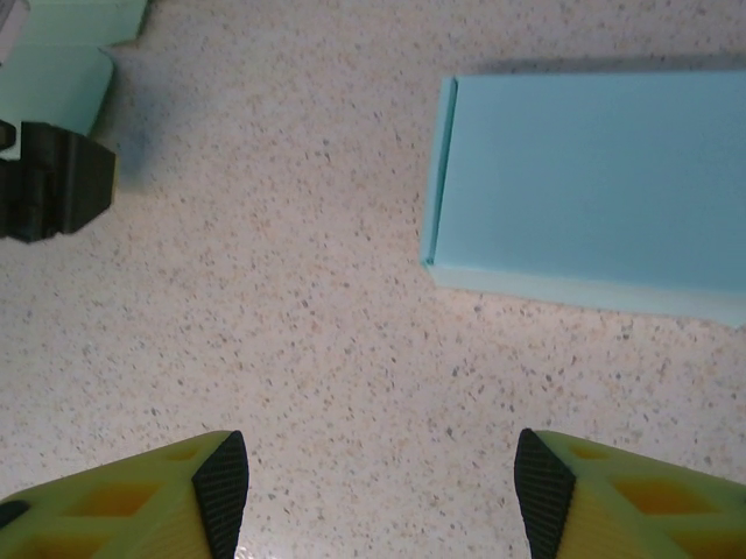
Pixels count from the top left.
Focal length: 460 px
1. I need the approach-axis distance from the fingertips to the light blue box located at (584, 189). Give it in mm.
137
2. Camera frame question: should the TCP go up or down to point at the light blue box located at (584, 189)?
up
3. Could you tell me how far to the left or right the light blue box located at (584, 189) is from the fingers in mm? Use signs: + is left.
-93
